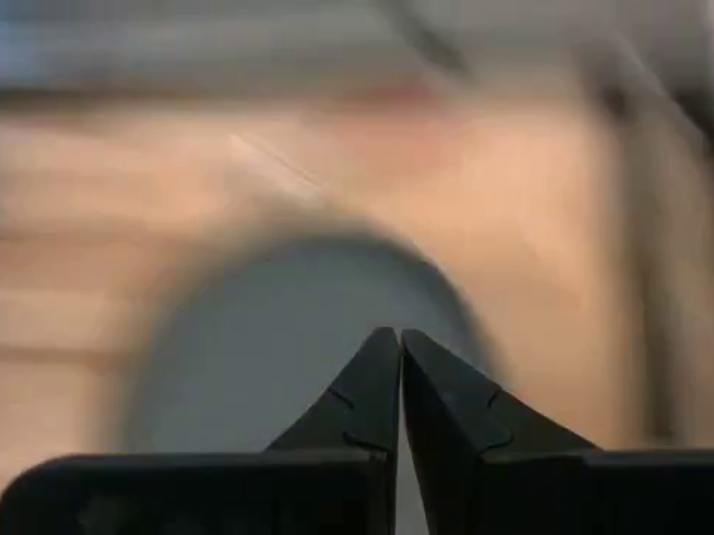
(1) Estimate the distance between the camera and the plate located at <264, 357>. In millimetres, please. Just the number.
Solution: 341
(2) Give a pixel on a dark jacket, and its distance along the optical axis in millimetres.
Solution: Dark jacket not found
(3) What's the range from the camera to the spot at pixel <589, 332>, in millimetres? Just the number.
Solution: 347
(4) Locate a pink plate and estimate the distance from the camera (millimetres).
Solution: Not visible
